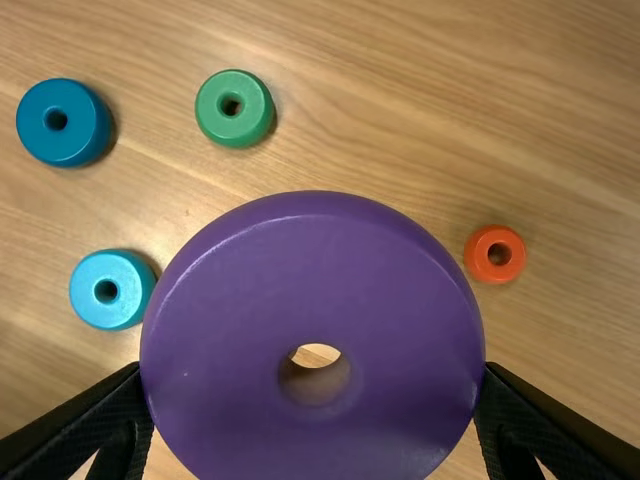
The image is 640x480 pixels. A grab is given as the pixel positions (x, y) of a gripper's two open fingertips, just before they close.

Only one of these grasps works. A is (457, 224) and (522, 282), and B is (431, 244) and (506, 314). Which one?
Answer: A

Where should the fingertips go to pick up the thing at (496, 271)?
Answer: [[485, 296], [493, 211]]

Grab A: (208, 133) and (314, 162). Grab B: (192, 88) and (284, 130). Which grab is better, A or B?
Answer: B

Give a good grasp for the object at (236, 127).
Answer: [[194, 142], [279, 83]]

